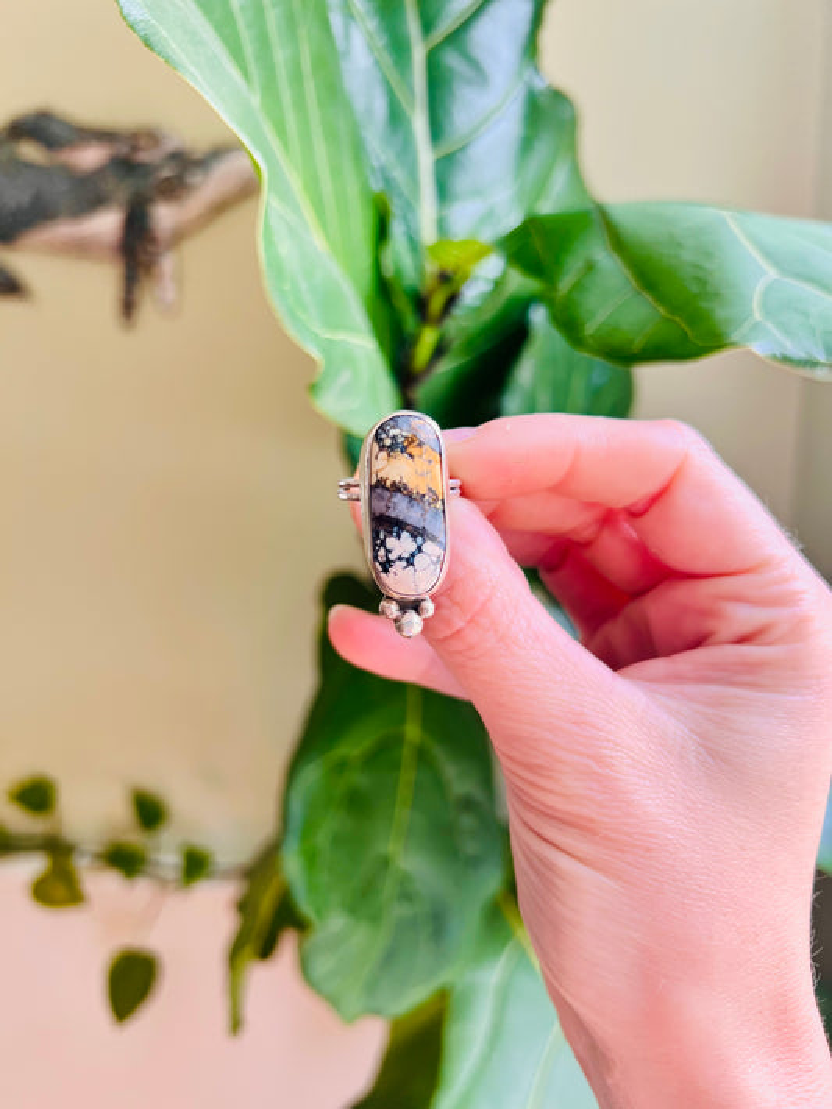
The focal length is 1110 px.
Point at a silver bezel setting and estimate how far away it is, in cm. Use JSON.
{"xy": [367, 506], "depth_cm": 17.8}
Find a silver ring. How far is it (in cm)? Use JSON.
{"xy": [405, 513], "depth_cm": 17.5}
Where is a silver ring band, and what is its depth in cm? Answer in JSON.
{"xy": [355, 488], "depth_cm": 18.6}
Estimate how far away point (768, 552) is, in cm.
21.3
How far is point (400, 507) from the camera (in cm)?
17.5
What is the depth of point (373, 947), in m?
0.260
